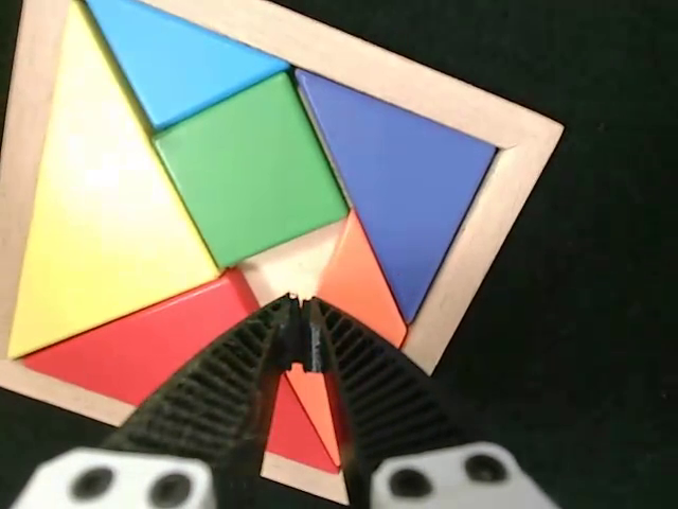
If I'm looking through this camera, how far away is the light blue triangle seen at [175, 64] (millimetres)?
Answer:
112 mm.
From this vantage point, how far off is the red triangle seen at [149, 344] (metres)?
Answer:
0.135 m.
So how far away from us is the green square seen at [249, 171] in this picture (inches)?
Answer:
4.6 in.
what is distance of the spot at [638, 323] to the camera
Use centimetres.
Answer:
12.8 cm.
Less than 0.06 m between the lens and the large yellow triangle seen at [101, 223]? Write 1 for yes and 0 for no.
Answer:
0
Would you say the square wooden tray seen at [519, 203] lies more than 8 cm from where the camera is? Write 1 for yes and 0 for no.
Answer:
1
